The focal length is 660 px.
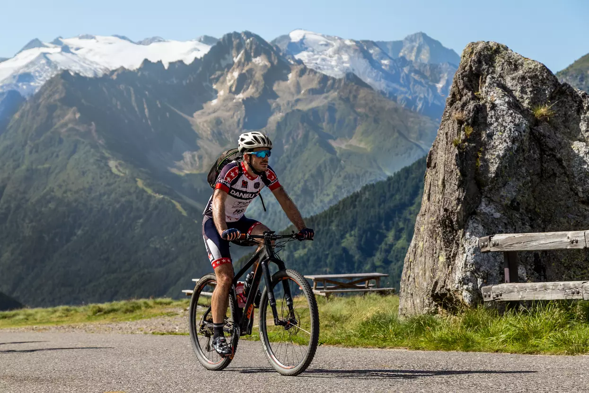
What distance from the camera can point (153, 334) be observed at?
57.1ft

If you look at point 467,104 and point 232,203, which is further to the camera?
point 467,104

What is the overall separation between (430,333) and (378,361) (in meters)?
2.40

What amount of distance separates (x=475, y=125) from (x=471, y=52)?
207 cm

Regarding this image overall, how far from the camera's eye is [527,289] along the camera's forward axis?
30.3 feet

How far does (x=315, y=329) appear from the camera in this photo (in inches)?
254

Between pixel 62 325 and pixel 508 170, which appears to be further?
pixel 62 325

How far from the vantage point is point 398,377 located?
650 centimetres

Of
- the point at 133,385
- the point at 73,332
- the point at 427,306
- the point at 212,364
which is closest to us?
the point at 133,385

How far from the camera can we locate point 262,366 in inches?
316

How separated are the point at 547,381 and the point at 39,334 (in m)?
18.3

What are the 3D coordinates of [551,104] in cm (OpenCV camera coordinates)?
(489, -174, 1259)

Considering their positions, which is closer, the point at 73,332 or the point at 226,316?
the point at 226,316

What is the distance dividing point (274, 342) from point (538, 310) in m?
4.30

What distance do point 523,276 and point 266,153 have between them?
598 centimetres

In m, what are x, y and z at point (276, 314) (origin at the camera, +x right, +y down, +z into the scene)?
(-0.19, 1.24, 6.98)

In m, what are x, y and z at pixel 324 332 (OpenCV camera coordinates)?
(0.60, 2.73, 13.30)

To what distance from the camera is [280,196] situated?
299 inches

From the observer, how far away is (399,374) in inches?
264

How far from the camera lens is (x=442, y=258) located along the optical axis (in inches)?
454

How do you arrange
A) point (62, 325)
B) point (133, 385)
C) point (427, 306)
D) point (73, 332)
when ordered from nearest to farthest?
point (133, 385) < point (427, 306) < point (73, 332) < point (62, 325)

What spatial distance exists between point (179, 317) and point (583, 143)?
17185 mm

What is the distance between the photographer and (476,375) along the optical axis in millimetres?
6426
